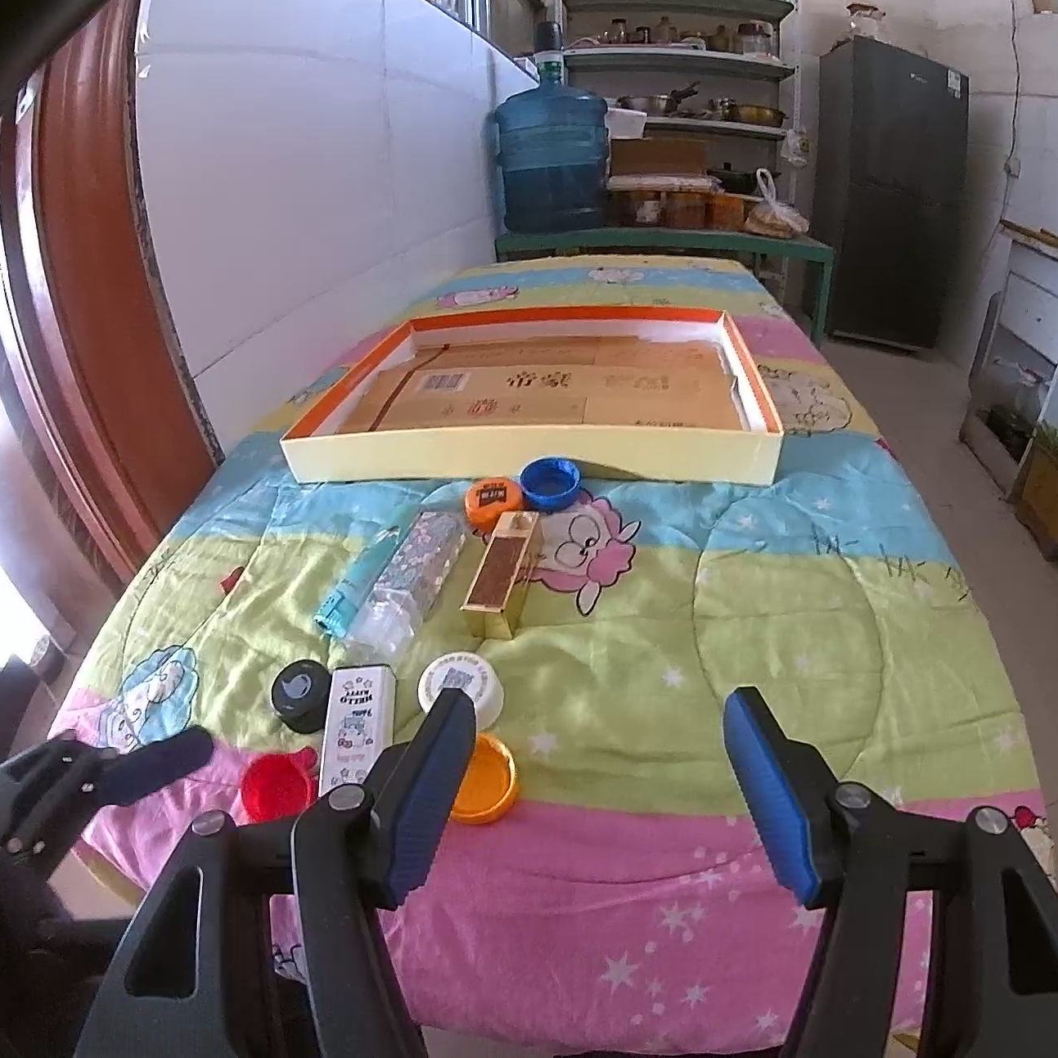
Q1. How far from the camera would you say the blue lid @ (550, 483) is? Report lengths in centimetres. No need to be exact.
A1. 26 cm

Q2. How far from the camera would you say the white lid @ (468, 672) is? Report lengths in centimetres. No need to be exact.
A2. 17 cm

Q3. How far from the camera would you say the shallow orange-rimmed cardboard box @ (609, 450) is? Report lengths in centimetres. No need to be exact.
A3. 26 cm

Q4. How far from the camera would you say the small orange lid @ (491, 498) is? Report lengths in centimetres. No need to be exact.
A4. 25 cm

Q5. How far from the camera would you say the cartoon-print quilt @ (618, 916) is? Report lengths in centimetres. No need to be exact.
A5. 12 cm

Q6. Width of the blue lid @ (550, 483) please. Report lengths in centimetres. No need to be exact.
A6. 3 cm

